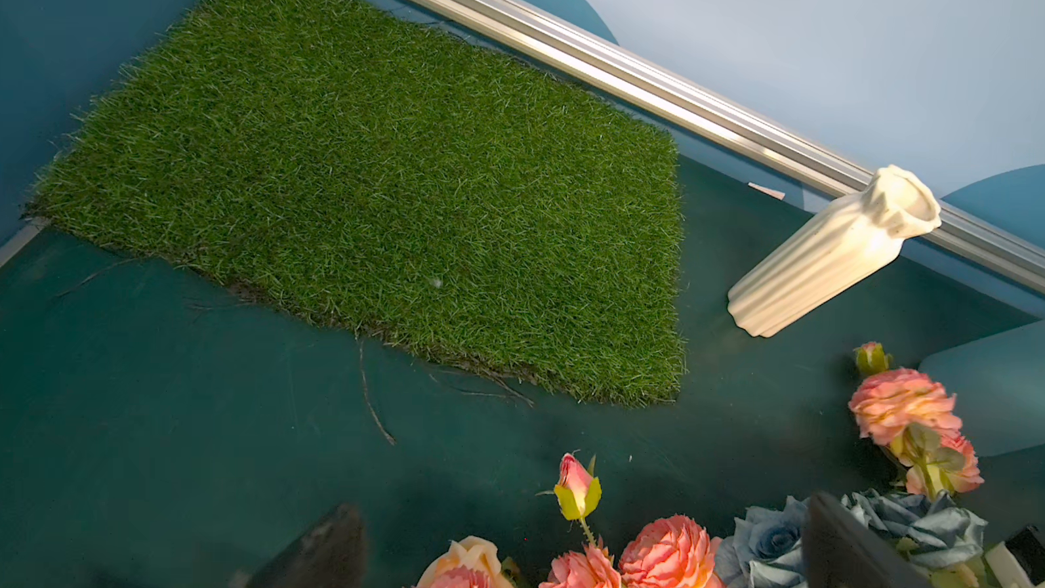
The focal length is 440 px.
Printing this photo line by line beginning at the top, would the pink bud start printing later than the white ribbed vase? Format: JSON

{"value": "yes"}

Which direction would be a mistaken instruction for sliding from the white ribbed vase over to the pink bud in this image, left or right? Format: JSON

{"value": "right"}

Where, left or right, would the white ribbed vase be in a left-right mirrored copy of the picture? Format: JSON

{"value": "left"}

Sliding a ruler held flat across the picture from its bottom edge upward, which of the pink bud or the white ribbed vase does the ruler reach first? Format: JSON

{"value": "the pink bud"}

